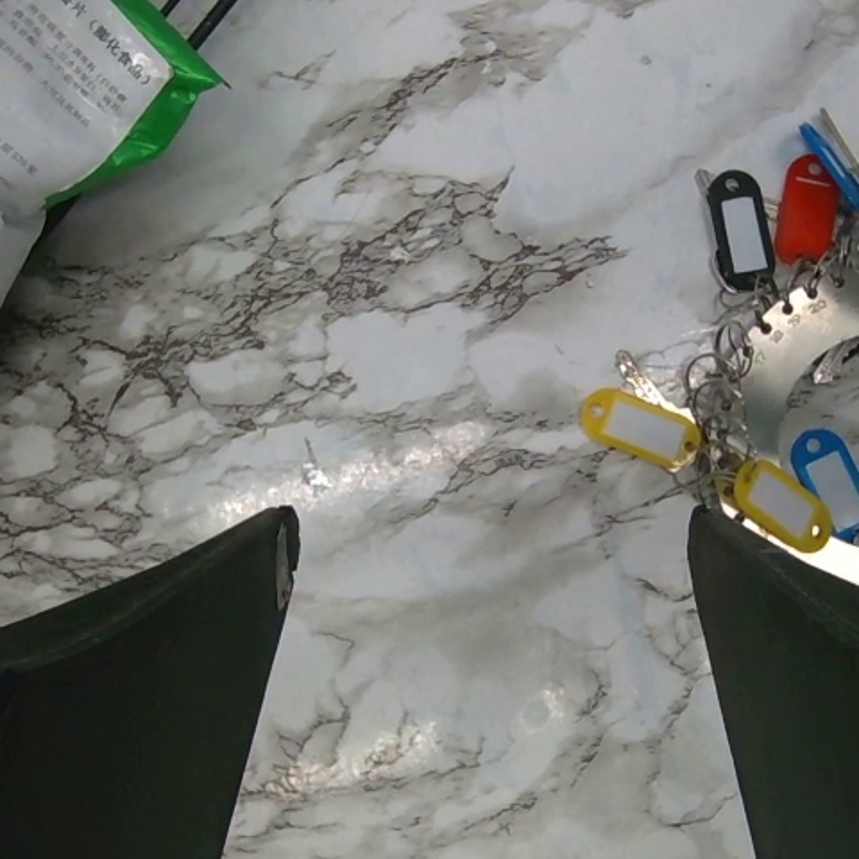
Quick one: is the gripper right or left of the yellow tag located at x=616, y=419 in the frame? Left
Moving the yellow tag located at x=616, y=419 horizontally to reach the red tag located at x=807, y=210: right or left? Right
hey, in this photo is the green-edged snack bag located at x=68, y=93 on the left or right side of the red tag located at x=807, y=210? Left
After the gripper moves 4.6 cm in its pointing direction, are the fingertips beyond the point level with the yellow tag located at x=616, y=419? No
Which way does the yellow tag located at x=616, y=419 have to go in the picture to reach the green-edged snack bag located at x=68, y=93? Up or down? Up
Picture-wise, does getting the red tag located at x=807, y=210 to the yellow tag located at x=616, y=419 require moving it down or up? Down
